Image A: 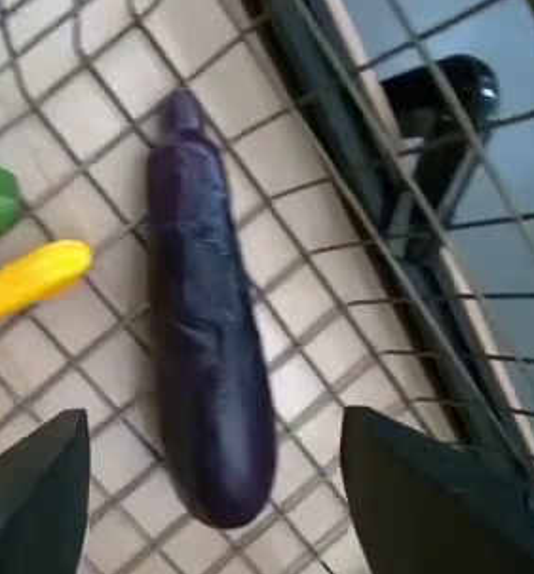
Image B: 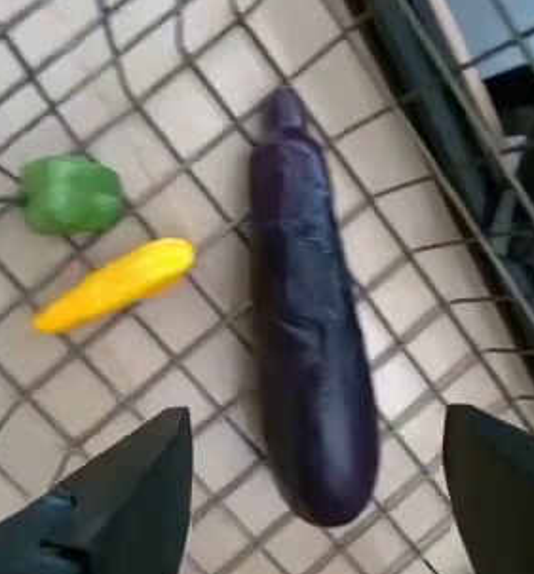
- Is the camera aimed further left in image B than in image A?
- Yes.
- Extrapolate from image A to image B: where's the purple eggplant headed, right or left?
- Right.
